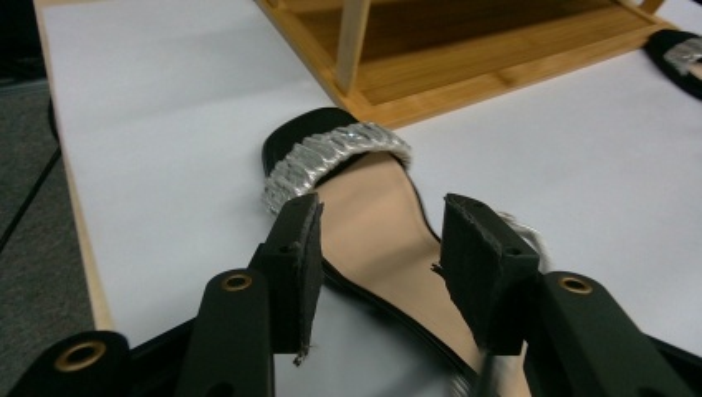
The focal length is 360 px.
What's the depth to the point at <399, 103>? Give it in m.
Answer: Close to 0.280m.
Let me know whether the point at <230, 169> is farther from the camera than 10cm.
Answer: Yes
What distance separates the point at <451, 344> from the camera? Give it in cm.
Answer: It's about 16.0cm away.
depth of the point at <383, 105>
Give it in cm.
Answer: It's roughly 27.6cm from the lens.
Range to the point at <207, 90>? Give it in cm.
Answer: Estimated at 27.2cm.
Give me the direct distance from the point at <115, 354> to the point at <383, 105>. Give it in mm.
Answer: Around 249mm.
